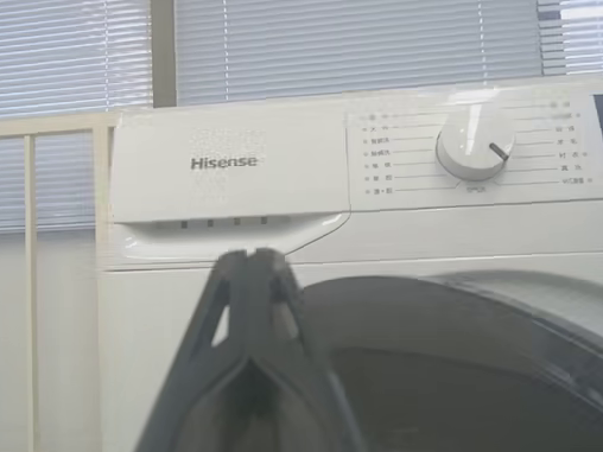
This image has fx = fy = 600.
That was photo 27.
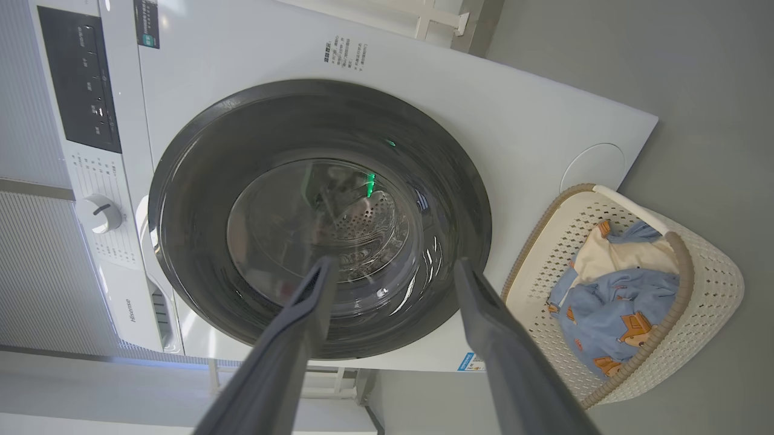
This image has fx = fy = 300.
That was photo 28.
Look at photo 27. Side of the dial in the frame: right.
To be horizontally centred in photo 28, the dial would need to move right.
